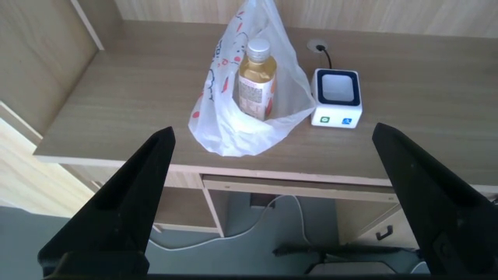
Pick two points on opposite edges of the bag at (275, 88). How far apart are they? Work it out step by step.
Physical size ~ 22.0 cm
Opposite edges: (211, 64), (315, 103)
Apparent size = sqrt((315 - 211)**2 + (103 - 64)**2) = 111 px
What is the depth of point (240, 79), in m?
0.460
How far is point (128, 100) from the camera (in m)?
0.586
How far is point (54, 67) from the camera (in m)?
0.569
